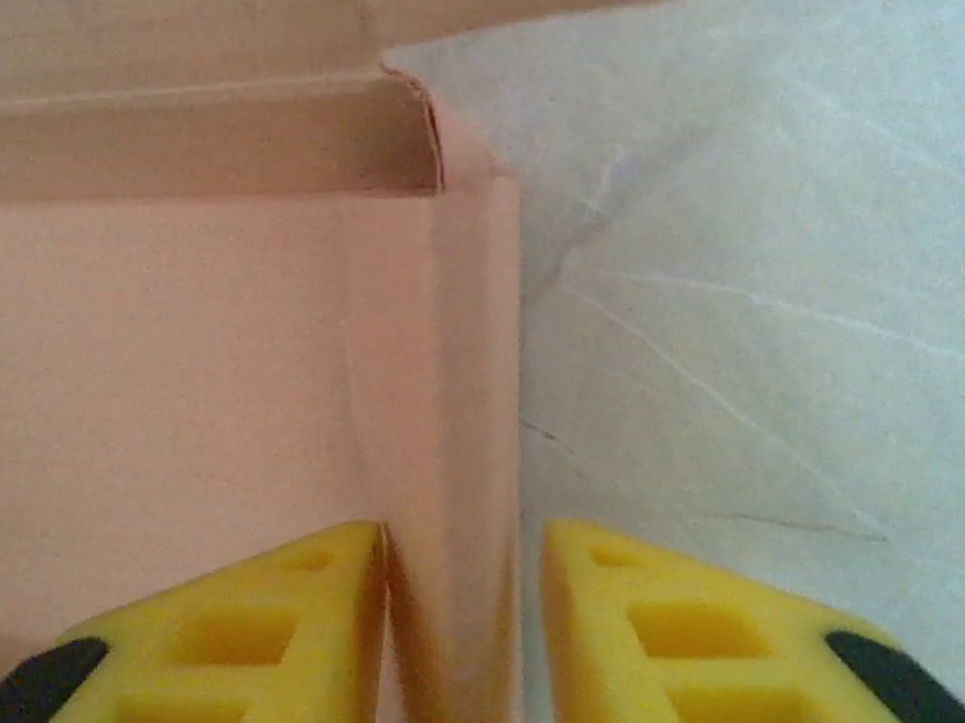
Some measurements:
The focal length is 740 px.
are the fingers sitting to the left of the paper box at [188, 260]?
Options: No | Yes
No
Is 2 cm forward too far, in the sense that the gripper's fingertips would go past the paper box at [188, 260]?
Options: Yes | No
No
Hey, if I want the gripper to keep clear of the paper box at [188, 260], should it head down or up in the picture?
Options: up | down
down
